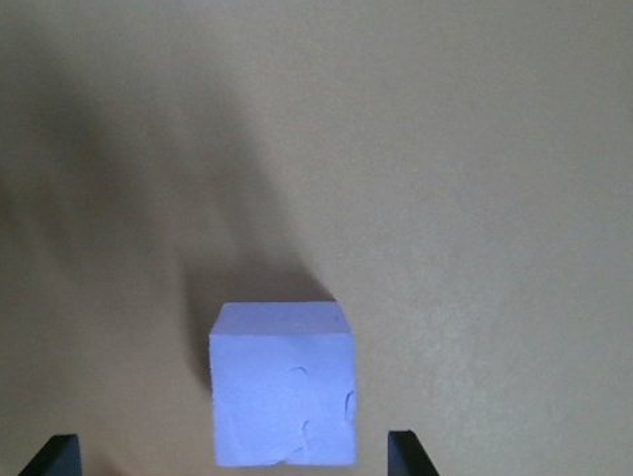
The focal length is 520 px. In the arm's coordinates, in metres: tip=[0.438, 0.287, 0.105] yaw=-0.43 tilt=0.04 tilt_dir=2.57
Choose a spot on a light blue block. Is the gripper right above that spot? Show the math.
Light blue block: pixel (280, 355)
Going straight down, the gripper lands at: (247, 383)
Gap right in the picture ≈ 0.014 m
Gap up in the picture ≈ 0.011 m
Picture right, in the arm's axes = (cos(yaw), sin(yaw)) = (cos(-0.43), sin(-0.43)) = (0.909, -0.417)
Picture up, in the arm's axes = (-sin(yaw), cos(yaw)) = (0.417, 0.909)
Move = gap right · picture right + gap up · picture up = 0.014 · (0.909, -0.417) + 0.011 · (0.417, 0.909) = (0.017, 0.004) m
Target = tip + move = (0.438, 0.287) + (0.017, 0.004) = (0.455, 0.291) m
Length of the move = √(0.017² + 0.004²) = 0.017 m
Lined up (within 0.02 m)? 0.017 < 0.02, so yes
